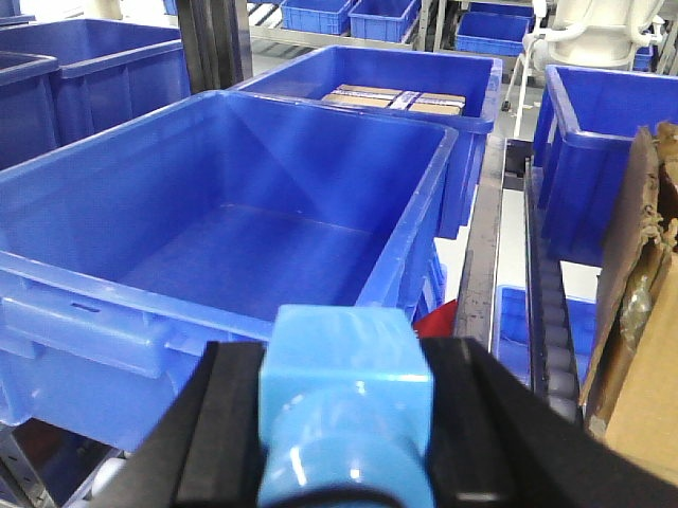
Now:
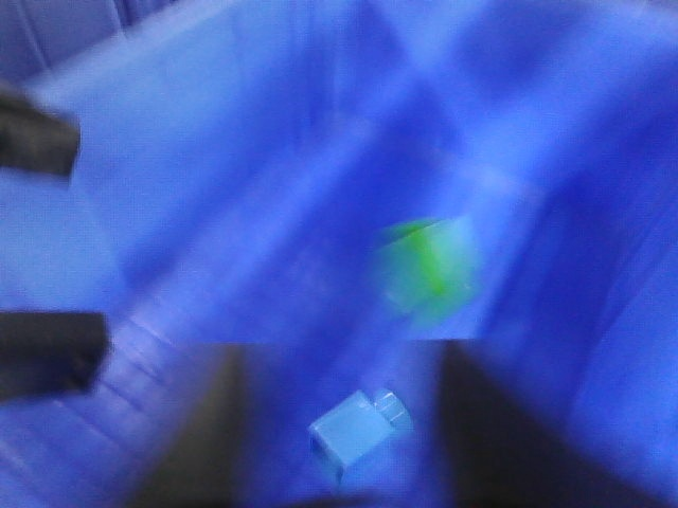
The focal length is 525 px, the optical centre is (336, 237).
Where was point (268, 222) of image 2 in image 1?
[185, 262]
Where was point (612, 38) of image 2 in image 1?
[380, 128]
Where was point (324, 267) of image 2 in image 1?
[227, 281]
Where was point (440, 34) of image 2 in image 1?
[288, 137]
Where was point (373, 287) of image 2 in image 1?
[260, 287]
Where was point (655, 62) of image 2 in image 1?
[405, 139]
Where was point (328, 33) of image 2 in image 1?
[218, 143]
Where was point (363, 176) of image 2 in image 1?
[251, 232]
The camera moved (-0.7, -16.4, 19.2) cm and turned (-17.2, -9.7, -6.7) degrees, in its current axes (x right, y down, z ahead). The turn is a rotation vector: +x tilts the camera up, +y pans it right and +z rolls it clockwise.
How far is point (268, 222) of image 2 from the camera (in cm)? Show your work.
In image 1: (185, 262)
Lens distortion: small
Corrected for the turn = (185, 262) rotated by (17.2, 9.7, 6.7) degrees = (282, 90)
Disparity in y = 90 - 222 = -132 px
Pixels from centre = 90 - 237 = -147 px
Depth = (focal length * move down - pixels from centre * move ahead) / disparity = (525 * (-16.4) - (-147) * 19.2) / (-132) = (-8610 - (-2822.4)) / (-132) = -5787.6 / (-132) = 43.8 cm
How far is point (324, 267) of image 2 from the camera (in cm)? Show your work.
In image 1: (227, 281)
Lens distortion: small
Corrected for the turn = (227, 281) rotated by (17.2, 9.7, 6.7) degrees = (321, 114)
Disparity in y = 114 - 267 = -153 px
Pixels from centre = 114 - 237 = -123 px
Depth = (focal length * move down - pixels from centre * move ahead) / disparity = (525 * (-16.4) - (-123) * 19.2) / (-153) = (-8610 - (-2361.6)) / (-153) = -6248.4 / (-153) = 40.8 cm
